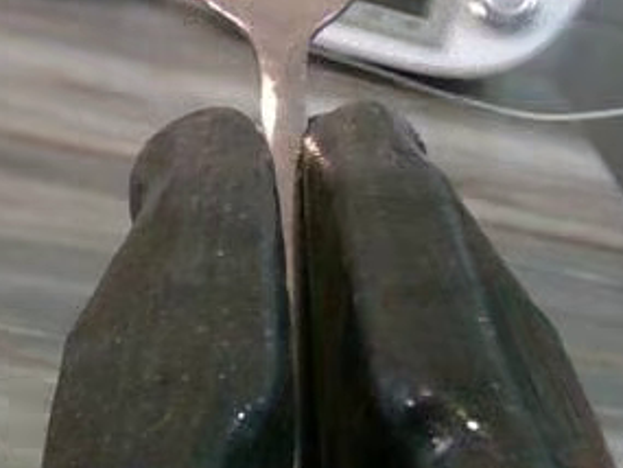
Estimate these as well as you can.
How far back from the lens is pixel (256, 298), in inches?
Pixel (256, 298) is at a depth of 2.5 in.
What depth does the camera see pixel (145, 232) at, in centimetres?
From the viewpoint of this photo, pixel (145, 232) is 7.1 cm away.
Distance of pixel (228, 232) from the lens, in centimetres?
The range from the camera to pixel (228, 232) is 6.9 cm.
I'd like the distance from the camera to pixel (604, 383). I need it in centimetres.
Relative to the camera, pixel (604, 383) sits at a depth of 34.3 cm.
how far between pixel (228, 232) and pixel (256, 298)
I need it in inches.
The estimated distance from pixel (256, 298) to pixel (228, 232) is 0.3 in.
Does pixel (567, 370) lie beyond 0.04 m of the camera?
yes
